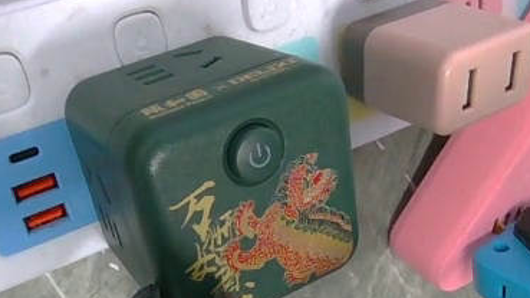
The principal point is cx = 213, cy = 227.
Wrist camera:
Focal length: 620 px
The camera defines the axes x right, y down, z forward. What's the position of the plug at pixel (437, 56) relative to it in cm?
(6.3, -4.8, 17.3)
